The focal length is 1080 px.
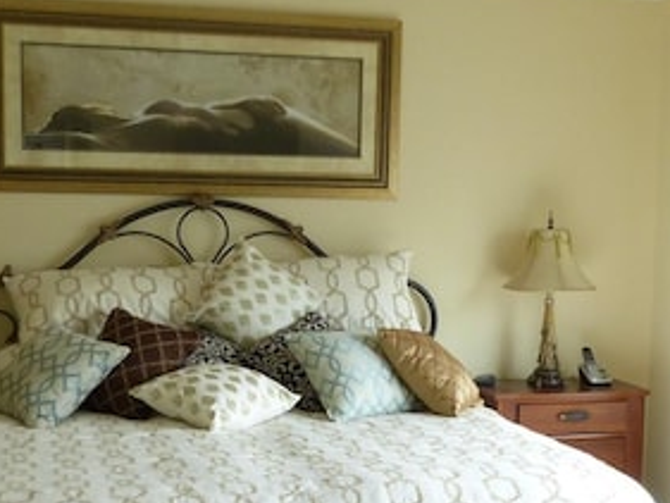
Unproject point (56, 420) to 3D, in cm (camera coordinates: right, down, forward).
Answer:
(-84, 51, 324)

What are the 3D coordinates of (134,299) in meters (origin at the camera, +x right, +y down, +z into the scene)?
(-0.73, 0.18, 3.94)

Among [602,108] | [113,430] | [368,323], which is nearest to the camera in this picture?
[113,430]

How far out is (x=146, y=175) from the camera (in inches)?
171

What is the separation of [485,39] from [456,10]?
170 mm

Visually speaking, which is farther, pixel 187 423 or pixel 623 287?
pixel 623 287

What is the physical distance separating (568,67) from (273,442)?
249 cm

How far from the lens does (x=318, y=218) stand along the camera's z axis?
14.8ft

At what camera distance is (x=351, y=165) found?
4.53m

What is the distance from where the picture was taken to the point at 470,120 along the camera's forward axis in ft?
15.3

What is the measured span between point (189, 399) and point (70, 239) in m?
1.31

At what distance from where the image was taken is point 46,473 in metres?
2.63

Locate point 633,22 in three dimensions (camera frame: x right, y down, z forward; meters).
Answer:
(1.31, -0.99, 4.81)

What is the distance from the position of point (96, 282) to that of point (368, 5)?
63.6 inches

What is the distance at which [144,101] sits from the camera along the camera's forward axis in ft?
14.3

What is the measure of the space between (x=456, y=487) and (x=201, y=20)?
2.45 meters

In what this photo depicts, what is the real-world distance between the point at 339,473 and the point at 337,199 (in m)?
2.01

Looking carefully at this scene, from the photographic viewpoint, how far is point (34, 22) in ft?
13.9

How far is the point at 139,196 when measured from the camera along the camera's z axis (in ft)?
14.3

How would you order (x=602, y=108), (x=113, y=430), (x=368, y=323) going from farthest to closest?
(x=602, y=108)
(x=368, y=323)
(x=113, y=430)

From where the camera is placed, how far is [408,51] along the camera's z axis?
15.1 feet

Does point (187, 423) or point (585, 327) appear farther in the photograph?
point (585, 327)
